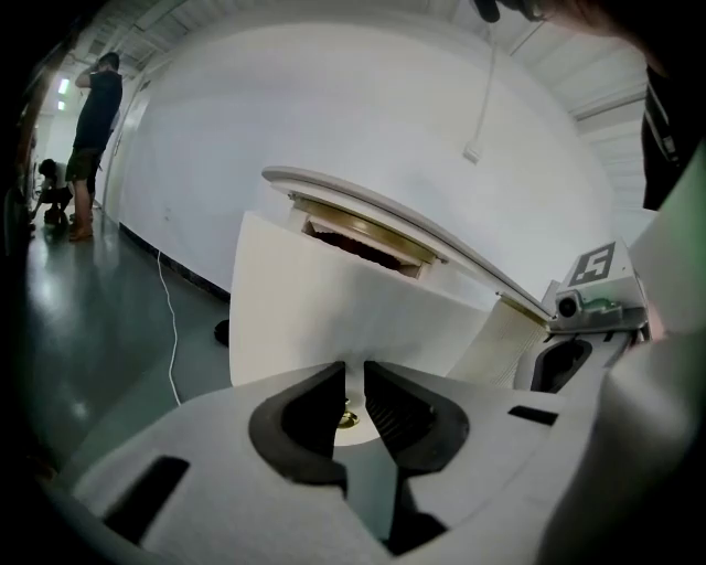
the spot at (225, 270) vs the spot at (312, 132) nearer = The spot at (312, 132).
sensor-to-spot at (256, 200) distance = 0.757 m.
depth at the spot at (389, 195) = 0.724 m.
the spot at (499, 238) depth from viewpoint = 0.746 m.
camera range to the spot at (496, 224) = 0.726 m.
the spot at (490, 179) camera distance = 0.660 m.
the spot at (490, 179) → the spot at (499, 238) length = 0.335 m.
